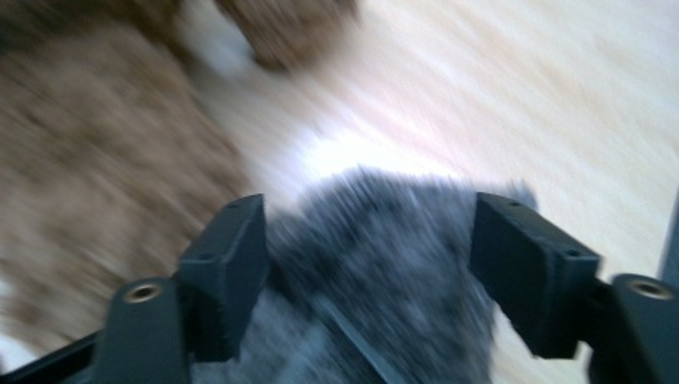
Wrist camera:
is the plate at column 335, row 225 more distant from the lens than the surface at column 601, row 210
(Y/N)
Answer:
can't see any plate
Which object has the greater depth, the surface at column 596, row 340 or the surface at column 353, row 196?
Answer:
surface at column 353, row 196
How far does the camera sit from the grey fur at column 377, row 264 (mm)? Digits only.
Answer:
146
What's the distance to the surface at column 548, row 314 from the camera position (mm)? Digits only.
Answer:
69
